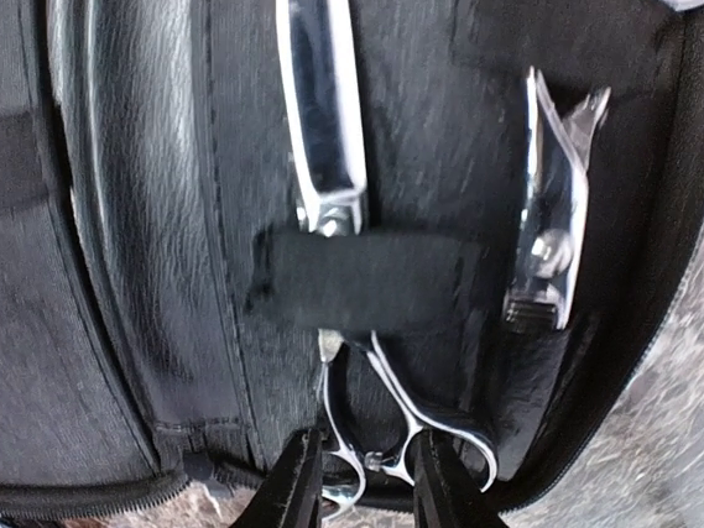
1. Which side of the photo is the silver clip at pixel (549, 213) on, right or left?
A) left
B) right
B
2. If this photo were flipped horizontally, which side of the silver clip at pixel (549, 213) would the elastic strap at pixel (360, 280) appear on, right or left?
A) left
B) right
B
